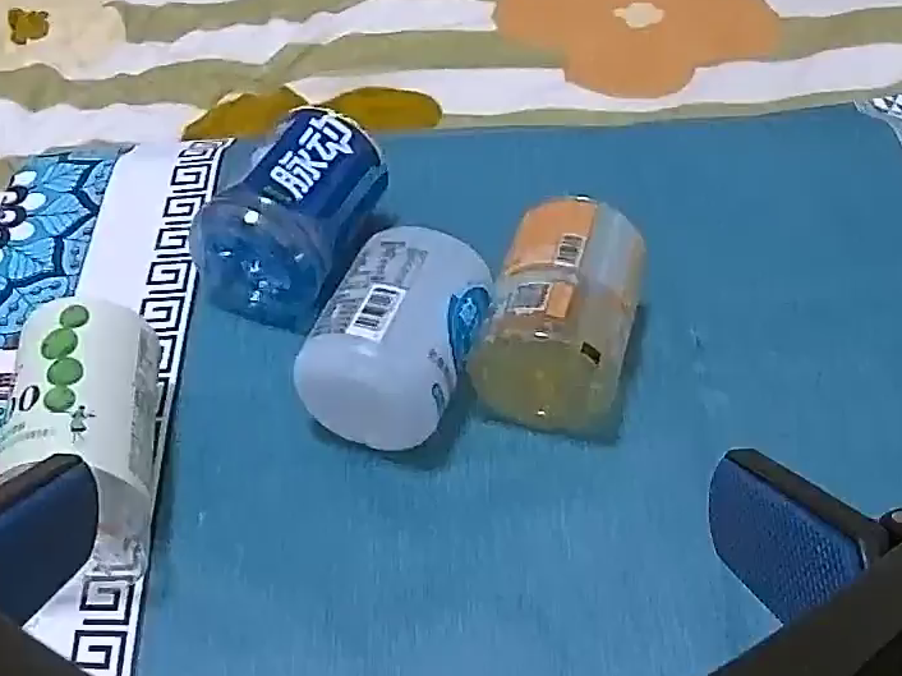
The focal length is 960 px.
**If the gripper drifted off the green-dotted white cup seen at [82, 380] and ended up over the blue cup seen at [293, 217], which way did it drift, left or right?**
right

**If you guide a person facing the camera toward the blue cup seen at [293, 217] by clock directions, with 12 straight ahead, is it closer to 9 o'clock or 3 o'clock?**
3 o'clock

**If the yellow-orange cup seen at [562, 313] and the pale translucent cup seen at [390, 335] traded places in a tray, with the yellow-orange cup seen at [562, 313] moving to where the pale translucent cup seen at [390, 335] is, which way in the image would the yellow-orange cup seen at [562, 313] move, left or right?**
left

